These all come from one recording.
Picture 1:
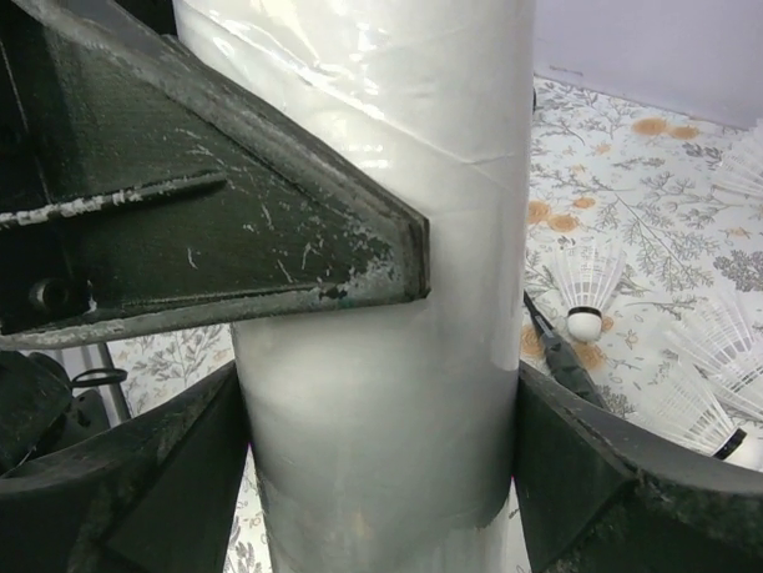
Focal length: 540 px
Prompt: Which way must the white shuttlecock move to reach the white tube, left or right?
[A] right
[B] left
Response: B

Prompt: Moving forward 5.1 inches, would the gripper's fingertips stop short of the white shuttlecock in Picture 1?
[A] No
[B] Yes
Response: B

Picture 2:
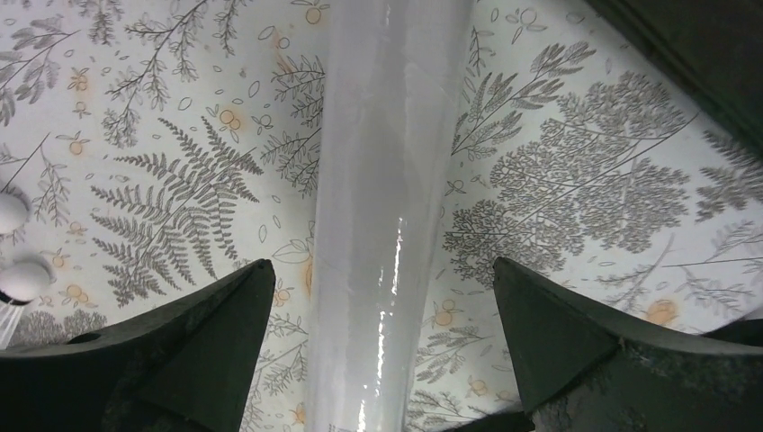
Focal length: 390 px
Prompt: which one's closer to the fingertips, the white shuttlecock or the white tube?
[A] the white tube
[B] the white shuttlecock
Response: A

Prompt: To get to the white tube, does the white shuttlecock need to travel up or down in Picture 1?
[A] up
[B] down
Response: B

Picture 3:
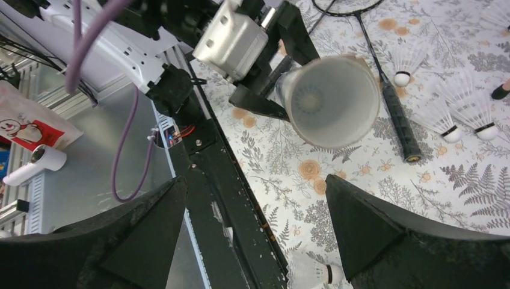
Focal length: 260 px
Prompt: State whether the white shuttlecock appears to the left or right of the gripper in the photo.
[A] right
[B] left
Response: A

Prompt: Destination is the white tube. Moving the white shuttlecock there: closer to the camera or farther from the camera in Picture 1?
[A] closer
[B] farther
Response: A

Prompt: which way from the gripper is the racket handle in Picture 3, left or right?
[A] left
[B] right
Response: B

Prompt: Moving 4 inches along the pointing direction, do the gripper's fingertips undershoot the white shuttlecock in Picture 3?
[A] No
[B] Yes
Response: B

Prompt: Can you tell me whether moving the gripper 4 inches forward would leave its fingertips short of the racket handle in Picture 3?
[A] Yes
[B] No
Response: A

